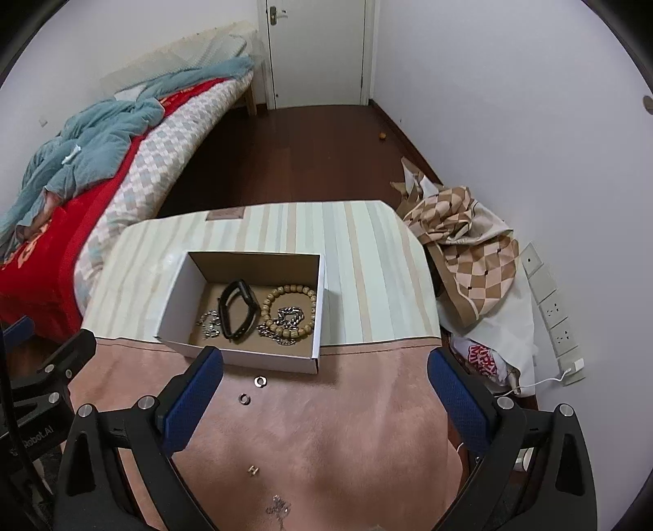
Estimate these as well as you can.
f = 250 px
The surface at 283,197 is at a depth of 112.8 cm.
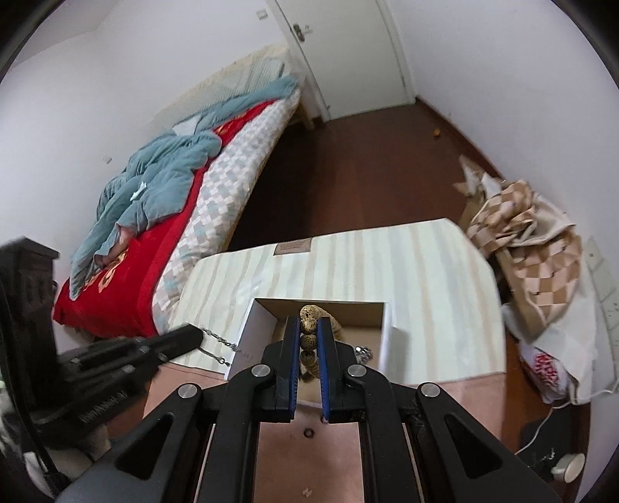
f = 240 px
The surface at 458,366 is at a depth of 22.2 cm.
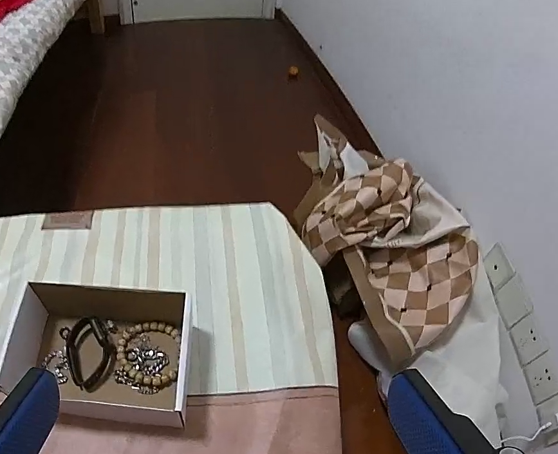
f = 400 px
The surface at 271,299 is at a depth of 45.1 cm.
